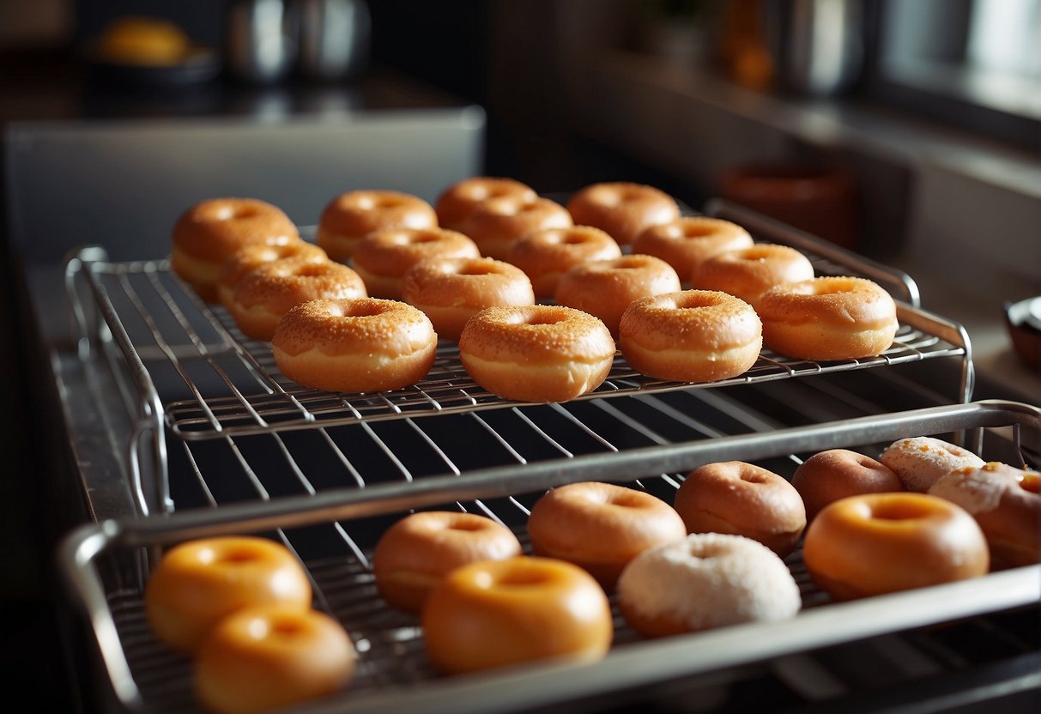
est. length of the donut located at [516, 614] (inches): 3.3
